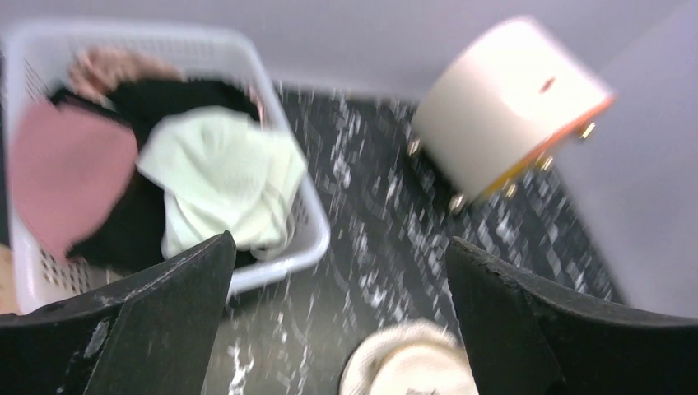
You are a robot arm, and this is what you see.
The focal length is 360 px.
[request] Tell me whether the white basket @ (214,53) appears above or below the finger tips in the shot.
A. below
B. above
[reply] B.
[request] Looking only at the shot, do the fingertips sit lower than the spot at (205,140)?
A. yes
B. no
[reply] A.
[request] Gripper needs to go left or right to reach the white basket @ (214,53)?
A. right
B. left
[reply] B.
